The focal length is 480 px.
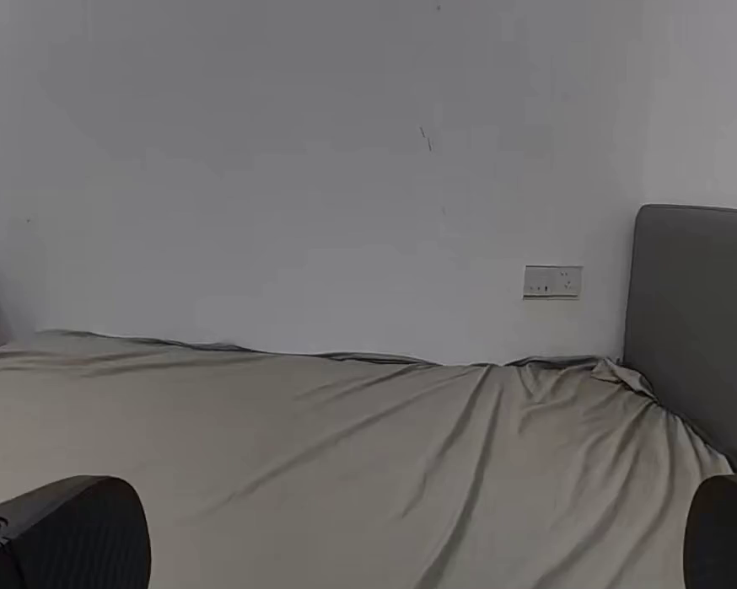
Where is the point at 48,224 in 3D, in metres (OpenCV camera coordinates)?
(-1.114, -0.219, 1.425)

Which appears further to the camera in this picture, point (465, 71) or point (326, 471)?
point (465, 71)

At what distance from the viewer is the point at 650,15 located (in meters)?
1.14

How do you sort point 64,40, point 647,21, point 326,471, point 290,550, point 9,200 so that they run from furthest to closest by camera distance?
point 9,200 → point 64,40 → point 647,21 → point 326,471 → point 290,550

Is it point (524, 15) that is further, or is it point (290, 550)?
point (524, 15)

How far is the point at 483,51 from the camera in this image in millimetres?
1218

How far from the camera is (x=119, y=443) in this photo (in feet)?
2.85

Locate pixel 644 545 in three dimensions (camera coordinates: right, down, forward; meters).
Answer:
(0.404, 0.390, 0.582)

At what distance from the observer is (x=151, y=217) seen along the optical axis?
1.39 metres

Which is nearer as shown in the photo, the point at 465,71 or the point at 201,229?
the point at 465,71

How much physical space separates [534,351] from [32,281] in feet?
5.69

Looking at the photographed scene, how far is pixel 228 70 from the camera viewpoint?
1278mm

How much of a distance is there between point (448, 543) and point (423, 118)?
1069 millimetres

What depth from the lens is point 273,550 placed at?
2.061ft

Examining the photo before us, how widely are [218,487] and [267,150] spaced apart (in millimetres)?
928

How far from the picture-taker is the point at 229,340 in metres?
1.46

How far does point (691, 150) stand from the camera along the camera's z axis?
1.04 meters

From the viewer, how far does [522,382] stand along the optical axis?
1.26 m

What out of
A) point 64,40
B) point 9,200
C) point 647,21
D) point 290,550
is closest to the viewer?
point 290,550

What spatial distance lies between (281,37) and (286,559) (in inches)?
50.78

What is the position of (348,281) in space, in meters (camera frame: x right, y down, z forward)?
(-0.058, -0.036, 1.391)

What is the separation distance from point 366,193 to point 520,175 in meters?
0.45

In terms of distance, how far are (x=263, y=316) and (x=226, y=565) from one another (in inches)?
35.63
